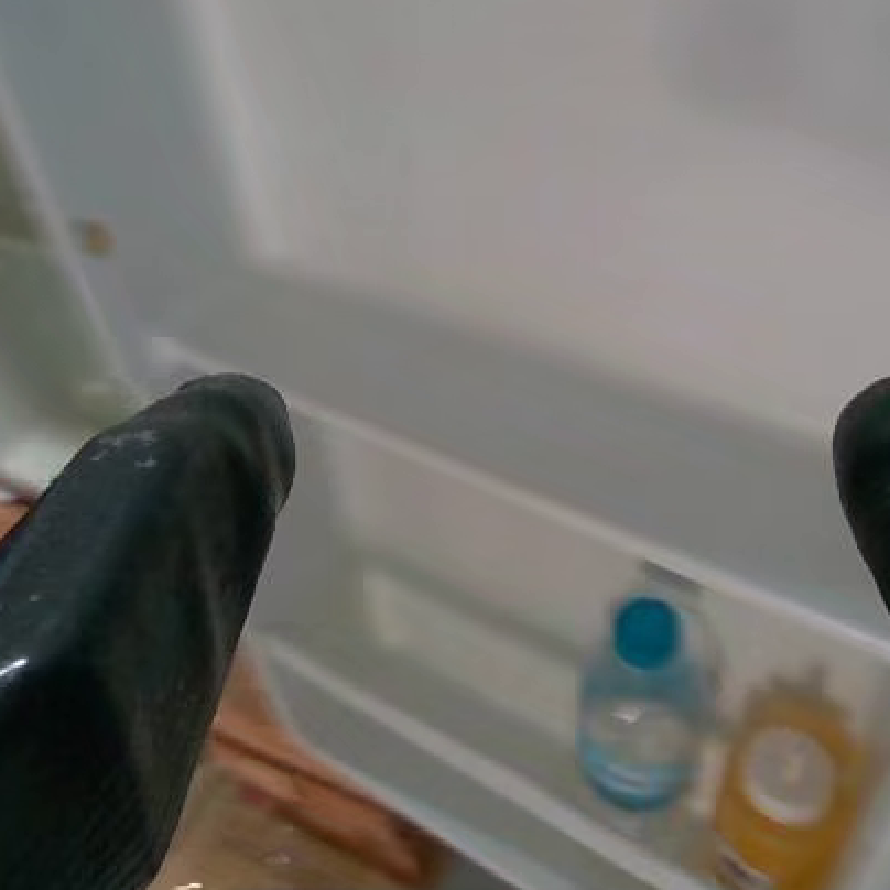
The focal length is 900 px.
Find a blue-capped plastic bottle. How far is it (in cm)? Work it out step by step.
Location: (644, 692)
Edge pixels: (579, 700), (705, 706)
Span in pixels = √((705 − 579)² + (706 − 700)²) = 126 px
True span ≈ 6.2 cm
Depth = focal length × true span / span in pixels = 900 × 6.2 / 126 = 44.3 cm
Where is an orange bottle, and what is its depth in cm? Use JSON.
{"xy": [791, 789], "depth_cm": 38.7}
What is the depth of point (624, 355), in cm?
33.8
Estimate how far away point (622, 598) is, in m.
0.454
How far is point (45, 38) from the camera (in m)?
0.318
